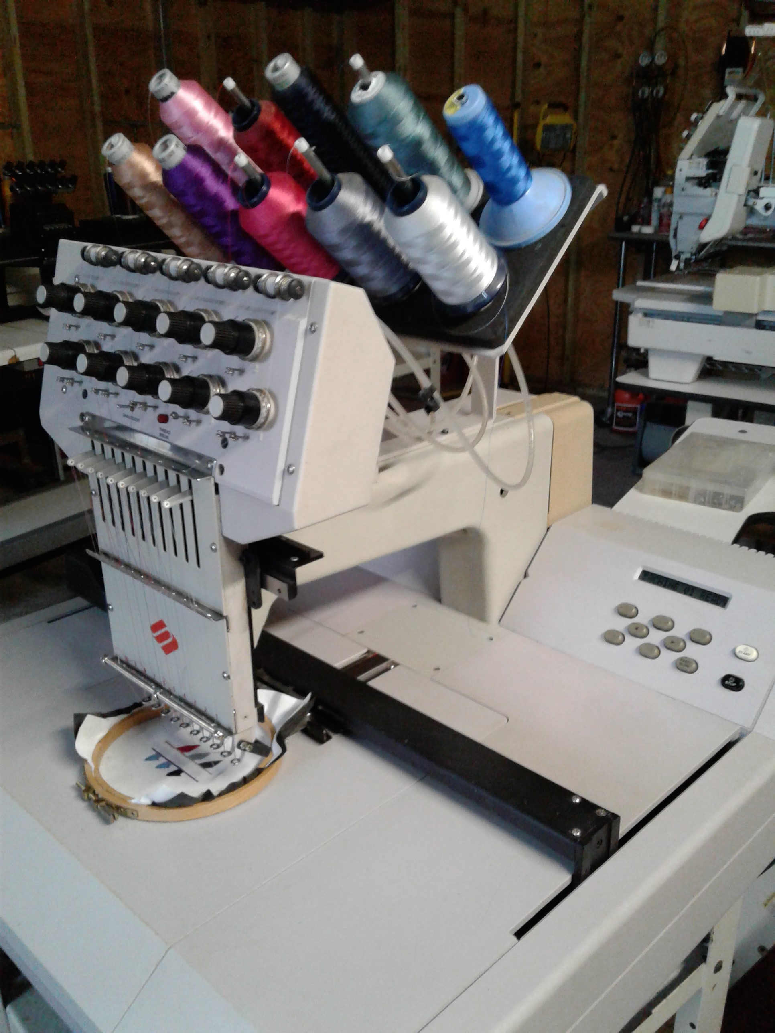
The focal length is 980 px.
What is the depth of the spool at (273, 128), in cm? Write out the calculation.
Edge pixels: (222, 82), (315, 179)
True span ~ 13.2 cm
Span in pixels = sqrt((315 - 222)**2 + (179 - 82)**2) = 134 px
Distance = focal length * true span / span in pixels = 980 * 13.2 / 134 = 96.5 cm
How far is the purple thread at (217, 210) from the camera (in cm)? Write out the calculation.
Edge pixels: (159, 138), (274, 269)
True span ~ 16.8 cm
Span in pixels = sqrt((274 - 159)**2 + (269 - 138)**2) = 174 px
Distance = focal length * true span / span in pixels = 980 * 16.8 / 174 = 94.6 cm
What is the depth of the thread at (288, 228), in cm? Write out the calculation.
Edge pixels: (261, 173), (310, 276)
True span ~ 10.6 cm
Span in pixels = sqrt((310 - 261)**2 + (276 - 173)**2) = 114 px
Distance = focal length * true span / span in pixels = 980 * 10.6 / 114 = 91.1 cm
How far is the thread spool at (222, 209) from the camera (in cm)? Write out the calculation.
Edge pixels: (159, 139), (274, 270)
True span ~ 16.8 cm
Span in pixels = sqrt((274 - 159)**2 + (270 - 139)**2) = 174 px
Distance = focal length * true span / span in pixels = 980 * 16.8 / 174 = 94.6 cm
